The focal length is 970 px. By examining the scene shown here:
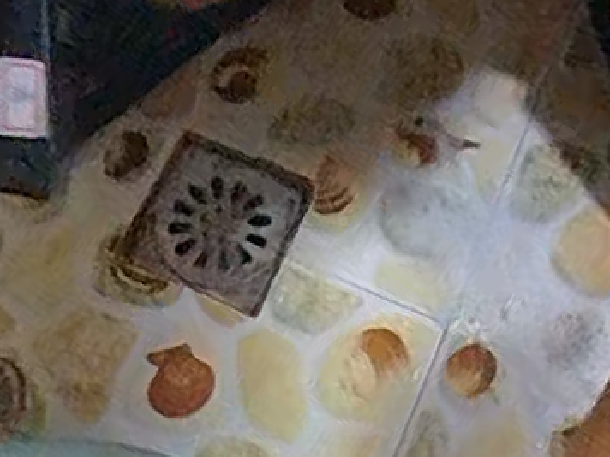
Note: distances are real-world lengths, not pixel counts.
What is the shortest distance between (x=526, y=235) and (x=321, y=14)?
209mm

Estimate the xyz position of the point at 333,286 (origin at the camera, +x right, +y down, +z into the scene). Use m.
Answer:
(0.018, 0.036, 0.598)

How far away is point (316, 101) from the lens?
0.652 metres

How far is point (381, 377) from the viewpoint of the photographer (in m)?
0.579

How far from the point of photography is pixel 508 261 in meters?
0.607

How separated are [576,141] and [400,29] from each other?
142 mm

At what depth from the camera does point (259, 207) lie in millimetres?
631

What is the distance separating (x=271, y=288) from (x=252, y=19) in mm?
191

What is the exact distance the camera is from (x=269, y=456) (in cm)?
55.8

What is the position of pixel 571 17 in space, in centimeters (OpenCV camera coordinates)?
(18.2, -14.4, 66.3)

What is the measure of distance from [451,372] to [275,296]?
117 mm

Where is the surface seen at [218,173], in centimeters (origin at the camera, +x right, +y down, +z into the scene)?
(-5.7, -3.6, 63.6)

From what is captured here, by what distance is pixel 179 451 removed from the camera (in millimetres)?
556

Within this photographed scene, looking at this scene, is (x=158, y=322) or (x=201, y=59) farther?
(x=201, y=59)

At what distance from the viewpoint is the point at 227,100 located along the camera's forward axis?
25.52 inches

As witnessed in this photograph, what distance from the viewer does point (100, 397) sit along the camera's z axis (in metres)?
0.568

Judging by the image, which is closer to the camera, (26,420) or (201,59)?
(26,420)

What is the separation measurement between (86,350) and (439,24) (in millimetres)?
324

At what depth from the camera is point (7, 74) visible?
0.988 ft

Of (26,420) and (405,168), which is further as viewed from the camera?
(405,168)

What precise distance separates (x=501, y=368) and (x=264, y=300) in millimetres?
149
